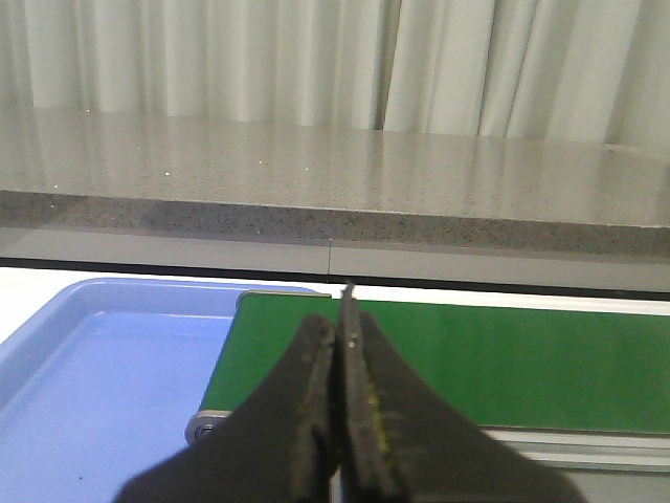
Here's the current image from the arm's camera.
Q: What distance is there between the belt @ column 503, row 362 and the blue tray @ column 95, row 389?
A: 0.315 metres
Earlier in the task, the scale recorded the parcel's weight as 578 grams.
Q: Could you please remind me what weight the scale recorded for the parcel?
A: The scale recorded a weight of 578 grams.
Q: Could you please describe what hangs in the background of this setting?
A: Pale, pleated curtains or blinds.
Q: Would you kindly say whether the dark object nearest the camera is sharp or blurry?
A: It is blurry.
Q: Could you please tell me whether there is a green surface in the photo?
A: Yes, there is.
